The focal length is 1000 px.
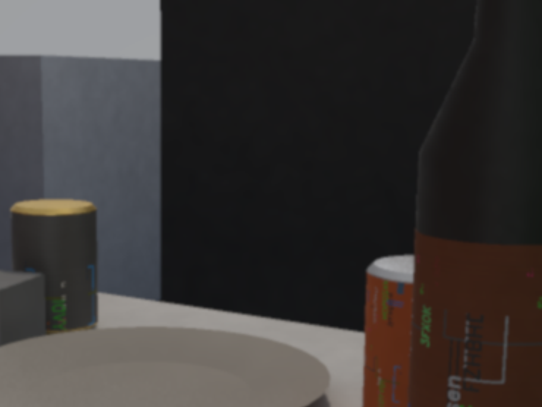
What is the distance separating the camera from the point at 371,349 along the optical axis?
597 mm

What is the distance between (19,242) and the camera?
33.30 inches

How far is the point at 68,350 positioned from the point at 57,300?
3.63 inches

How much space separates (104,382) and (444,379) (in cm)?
32.8

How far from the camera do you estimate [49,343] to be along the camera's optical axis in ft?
2.515

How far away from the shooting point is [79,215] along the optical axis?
847mm

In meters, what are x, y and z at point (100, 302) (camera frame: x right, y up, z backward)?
(-0.170, -0.098, -0.984)

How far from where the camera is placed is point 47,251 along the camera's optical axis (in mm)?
838

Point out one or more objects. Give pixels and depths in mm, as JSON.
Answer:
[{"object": "bottle", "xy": [497, 271], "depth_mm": 432}, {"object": "plate", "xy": [139, 381], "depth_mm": 711}, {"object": "can", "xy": [60, 258], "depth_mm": 841}]

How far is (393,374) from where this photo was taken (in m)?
0.583

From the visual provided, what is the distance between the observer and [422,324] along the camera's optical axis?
1.503ft

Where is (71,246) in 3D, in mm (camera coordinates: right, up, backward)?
(-170, -37, -844)

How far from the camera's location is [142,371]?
0.736 meters
